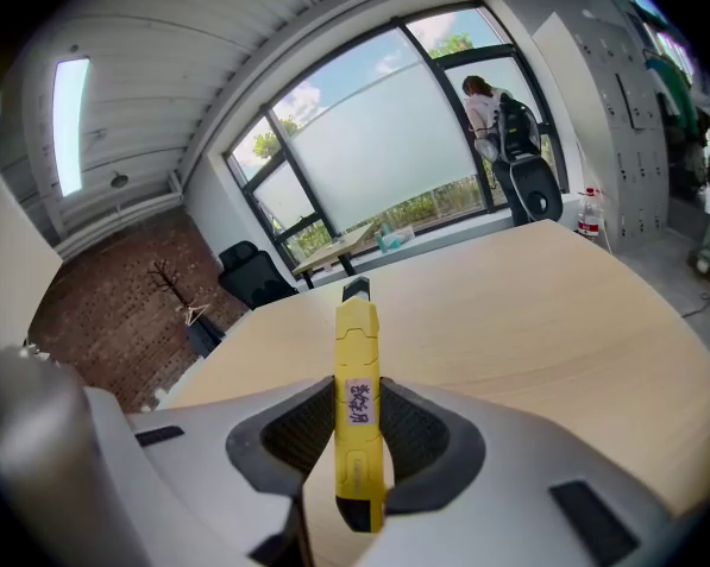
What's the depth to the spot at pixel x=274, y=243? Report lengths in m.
2.70

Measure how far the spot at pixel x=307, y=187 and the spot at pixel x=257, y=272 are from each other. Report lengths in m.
1.27

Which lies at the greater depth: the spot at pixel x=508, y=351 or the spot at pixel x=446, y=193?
spot at pixel x=446, y=193

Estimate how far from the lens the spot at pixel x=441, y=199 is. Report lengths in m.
1.84

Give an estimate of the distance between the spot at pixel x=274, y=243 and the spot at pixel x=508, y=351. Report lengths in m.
3.02

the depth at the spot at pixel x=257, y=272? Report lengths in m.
1.60

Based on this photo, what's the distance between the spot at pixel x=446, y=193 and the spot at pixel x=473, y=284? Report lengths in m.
1.99

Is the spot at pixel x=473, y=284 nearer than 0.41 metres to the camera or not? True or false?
True.

